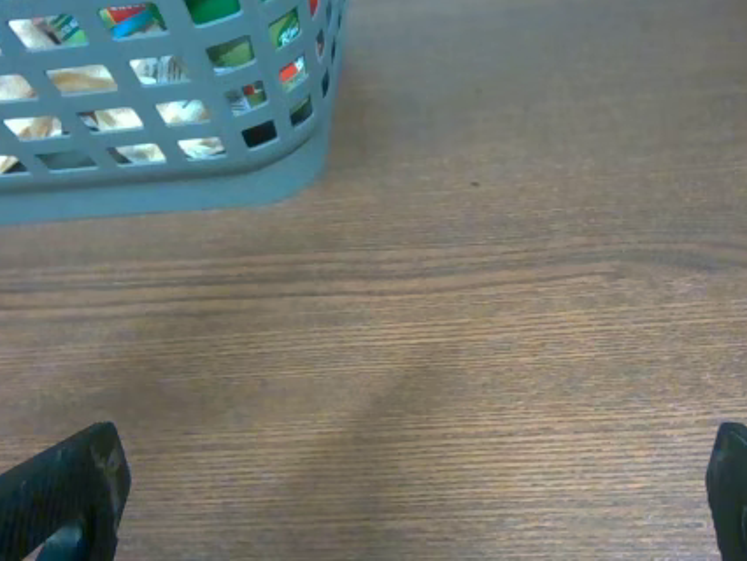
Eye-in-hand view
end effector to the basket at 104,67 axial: 0.178 metres
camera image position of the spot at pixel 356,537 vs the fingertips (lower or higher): lower
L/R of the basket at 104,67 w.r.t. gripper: left
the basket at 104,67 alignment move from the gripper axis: left: 0.136 metres and up: 0.039 metres
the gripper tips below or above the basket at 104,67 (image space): below
